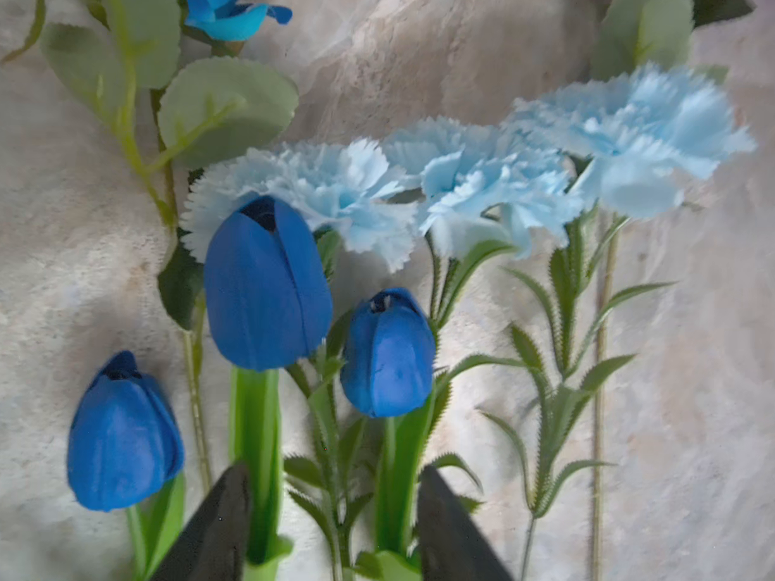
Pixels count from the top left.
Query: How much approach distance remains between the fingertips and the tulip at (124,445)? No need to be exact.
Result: About 3 centimeters along the axis.
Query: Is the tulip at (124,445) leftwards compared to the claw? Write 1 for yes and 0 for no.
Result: 1
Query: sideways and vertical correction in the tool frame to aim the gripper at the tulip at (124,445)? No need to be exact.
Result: Move 7 centimeters to the left and 3 centimeters down.
